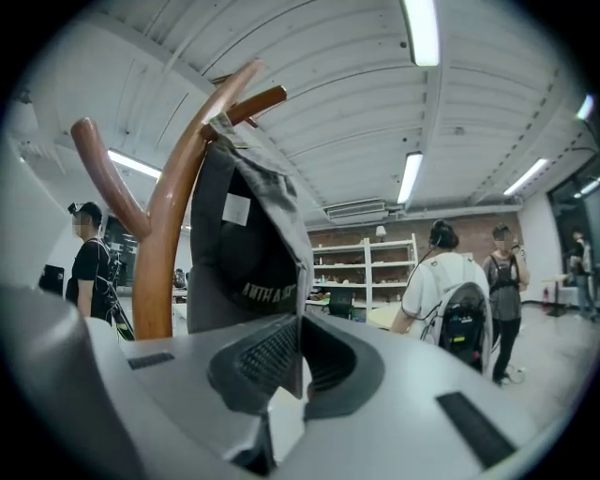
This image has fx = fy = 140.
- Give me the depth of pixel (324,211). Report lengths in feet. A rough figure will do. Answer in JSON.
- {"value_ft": 11}
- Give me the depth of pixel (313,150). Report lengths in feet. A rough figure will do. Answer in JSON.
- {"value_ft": 6}
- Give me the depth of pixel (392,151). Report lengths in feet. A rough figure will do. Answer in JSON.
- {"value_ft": 5}
